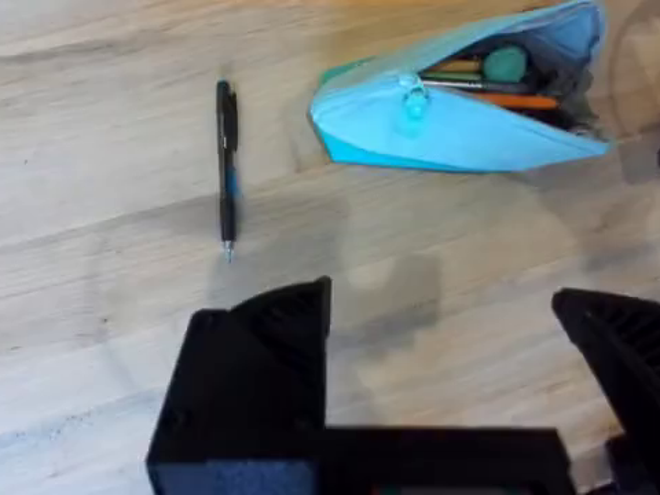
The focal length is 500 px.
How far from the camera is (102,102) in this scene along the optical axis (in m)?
0.393

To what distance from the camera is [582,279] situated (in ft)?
1.543

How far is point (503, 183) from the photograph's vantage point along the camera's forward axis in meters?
0.455

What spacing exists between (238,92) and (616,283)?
0.389m

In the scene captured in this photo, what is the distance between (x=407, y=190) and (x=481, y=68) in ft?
0.388

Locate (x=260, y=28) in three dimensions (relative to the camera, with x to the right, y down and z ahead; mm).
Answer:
(-57, -180, 414)

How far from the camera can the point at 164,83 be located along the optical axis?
401mm

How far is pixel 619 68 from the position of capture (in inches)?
18.71

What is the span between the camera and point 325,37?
1.391 ft

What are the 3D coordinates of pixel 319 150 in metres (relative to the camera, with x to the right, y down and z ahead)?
(-0.009, -0.082, 0.424)

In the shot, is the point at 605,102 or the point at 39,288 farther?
the point at 605,102

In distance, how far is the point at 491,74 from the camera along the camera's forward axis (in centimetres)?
42.2

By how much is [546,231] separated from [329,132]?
0.225m

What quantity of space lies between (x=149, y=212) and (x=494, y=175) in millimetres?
299

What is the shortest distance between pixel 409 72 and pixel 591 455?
1.300ft

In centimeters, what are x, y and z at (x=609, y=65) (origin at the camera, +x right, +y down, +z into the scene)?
(26.4, -17.2, 47.3)

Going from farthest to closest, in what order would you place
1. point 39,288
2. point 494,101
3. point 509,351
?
point 509,351 → point 494,101 → point 39,288

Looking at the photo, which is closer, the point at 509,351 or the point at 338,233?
the point at 338,233

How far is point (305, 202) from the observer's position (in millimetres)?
422

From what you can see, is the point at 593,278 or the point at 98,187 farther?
the point at 593,278

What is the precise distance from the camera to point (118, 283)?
0.396 meters

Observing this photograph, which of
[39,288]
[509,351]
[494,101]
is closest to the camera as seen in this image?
[39,288]

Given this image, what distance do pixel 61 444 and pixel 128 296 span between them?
0.125 meters
